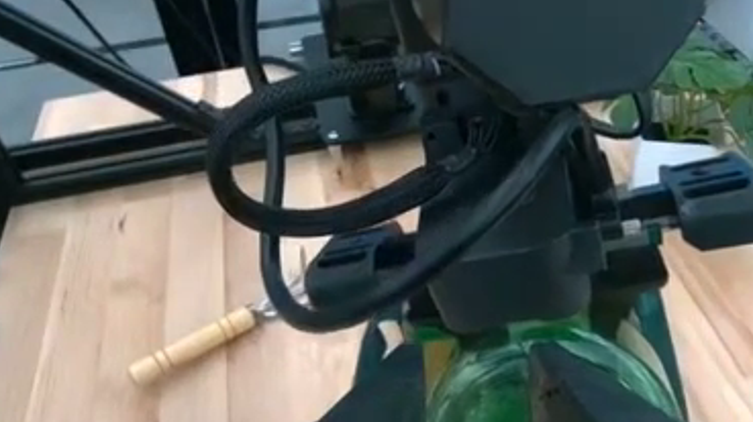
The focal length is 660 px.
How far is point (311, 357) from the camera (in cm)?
47.7
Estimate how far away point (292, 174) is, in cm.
62.7
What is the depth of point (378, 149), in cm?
64.5
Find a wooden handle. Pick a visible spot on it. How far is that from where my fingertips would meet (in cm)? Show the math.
Where the fingertips would meet: pixel (482, 369), depth ≈ 10.9 cm
Wooden handle: pixel (158, 365), depth ≈ 45.8 cm
Ahead = object depth − fingertip depth = 45.8 − 10.9 = 34.9 cm
Right of the fingertips ≈ -19.1 cm
Down from the fingertips ≈ 5.7 cm
Total distance = √(ahead² + right² + down²) = √(34.9² + (-19.1)² + 5.7²) = 40.2 cm
